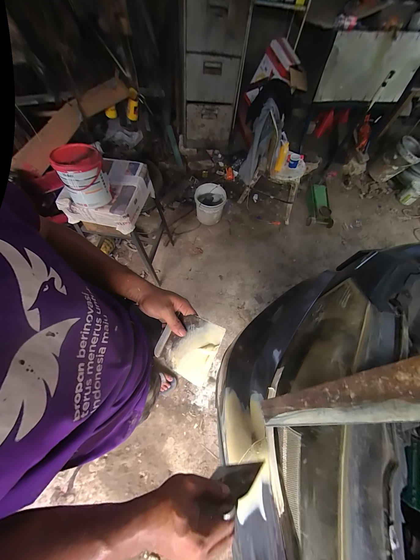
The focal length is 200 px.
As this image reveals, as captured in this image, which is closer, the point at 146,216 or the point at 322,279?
the point at 322,279

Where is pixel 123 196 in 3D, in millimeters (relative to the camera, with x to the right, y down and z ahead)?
(-427, -412, 983)

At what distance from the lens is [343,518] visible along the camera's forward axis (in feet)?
0.891

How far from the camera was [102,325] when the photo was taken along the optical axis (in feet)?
1.019

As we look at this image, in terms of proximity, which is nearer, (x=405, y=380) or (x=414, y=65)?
(x=405, y=380)

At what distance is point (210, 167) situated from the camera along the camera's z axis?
2240 mm

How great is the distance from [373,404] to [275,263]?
1.560 metres

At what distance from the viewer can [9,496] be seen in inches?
9.52

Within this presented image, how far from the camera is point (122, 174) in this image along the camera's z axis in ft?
3.405

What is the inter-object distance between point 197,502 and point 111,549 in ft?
0.381

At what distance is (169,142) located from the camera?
216.0 centimetres

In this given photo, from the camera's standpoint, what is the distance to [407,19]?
1.371m

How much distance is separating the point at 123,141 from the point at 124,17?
3.335 ft

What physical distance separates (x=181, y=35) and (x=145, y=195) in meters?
1.338

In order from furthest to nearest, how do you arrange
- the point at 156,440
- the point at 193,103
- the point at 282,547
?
the point at 193,103 > the point at 156,440 > the point at 282,547

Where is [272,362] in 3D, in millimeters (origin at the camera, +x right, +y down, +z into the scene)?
(157, 209, 503)

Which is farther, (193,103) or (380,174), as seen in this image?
(380,174)

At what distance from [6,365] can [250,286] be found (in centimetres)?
154.8

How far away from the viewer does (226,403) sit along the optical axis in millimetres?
540

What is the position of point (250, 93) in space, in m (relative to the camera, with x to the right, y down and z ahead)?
(0.379, -1.757, 1.874)

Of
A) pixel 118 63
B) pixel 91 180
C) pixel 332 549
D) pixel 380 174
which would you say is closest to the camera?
pixel 332 549

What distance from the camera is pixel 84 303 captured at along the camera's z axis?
283 mm

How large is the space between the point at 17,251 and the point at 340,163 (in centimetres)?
288.1
